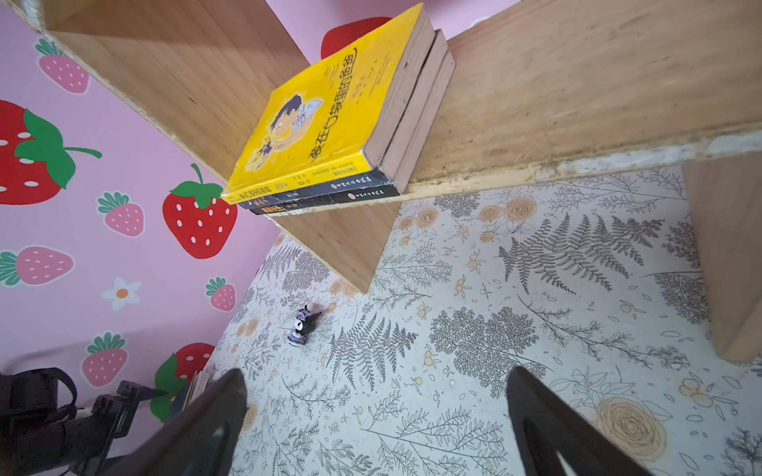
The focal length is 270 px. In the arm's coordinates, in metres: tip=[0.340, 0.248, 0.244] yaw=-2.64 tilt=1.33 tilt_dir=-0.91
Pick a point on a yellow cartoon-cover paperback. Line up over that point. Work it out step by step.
Yellow cartoon-cover paperback: pixel (308, 139)
Going straight down, the gripper lands at: (524, 470)
Offset right in the picture ≈ -0.040 m
Offset up in the picture ≈ 0.170 m
Picture right, in the arm's axes = (cos(yaw), sin(yaw)) = (cos(-2.64), sin(-2.64)) = (-0.877, -0.481)
Picture up, in the arm's axes = (-sin(yaw), cos(yaw)) = (0.481, -0.877)
Move = offset right × picture right + offset up × picture up = -0.040 × (-0.877, -0.481) + 0.170 × (0.481, -0.877) = (0.117, -0.130) m
New position = tip + move = (0.340, 0.248) + (0.117, -0.130) = (0.457, 0.118) m
Length of the move = √(0.117² + (-0.130)²) = 0.175 m
Lined up before moving (within 0.02 m)? 0.175 ≥ 0.02, so no
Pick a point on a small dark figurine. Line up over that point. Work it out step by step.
Small dark figurine: pixel (305, 319)
Going straight down, the gripper lands at: (524, 470)
Offset right in the picture ≈ -0.270 m
Offset up in the picture ≈ 0.205 m
Picture right, in the arm's axes = (cos(yaw), sin(yaw)) = (cos(-2.64), sin(-2.64)) = (-0.877, -0.481)
Picture up, in the arm's axes = (-sin(yaw), cos(yaw)) = (0.481, -0.877)
Move = offset right × picture right + offset up × picture up = -0.270 × (-0.877, -0.481) + 0.205 × (0.481, -0.877) = (0.335, -0.050) m
New position = tip + move = (0.340, 0.248) + (0.335, -0.050) = (0.675, 0.198) m
Length of the move = √(0.335² + (-0.050)²) = 0.339 m
Lined up before moving (within 0.02 m)? 0.339 ≥ 0.02, so no
